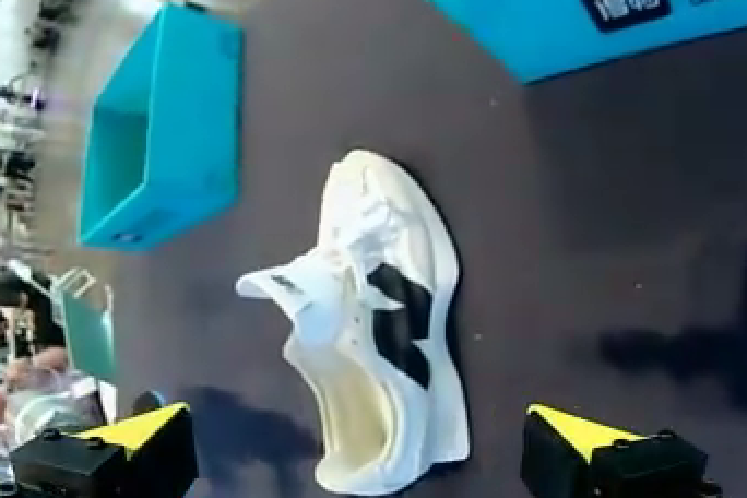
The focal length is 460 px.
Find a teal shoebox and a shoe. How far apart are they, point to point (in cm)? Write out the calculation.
Teal shoebox: pixel (162, 140), depth ≈ 53.6 cm
Shoe: pixel (365, 298), depth ≈ 33.3 cm
Gap across the image ≈ 30.7 cm
Depth gap = 53.6 - 33.3 = 20.3 cm
Straight-line distance = √(gap across the image² + depth gap²) = √(30.7² + 20.3²) = 36.8 cm
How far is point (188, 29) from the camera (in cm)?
59.0
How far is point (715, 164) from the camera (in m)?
0.240
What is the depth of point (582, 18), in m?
0.247
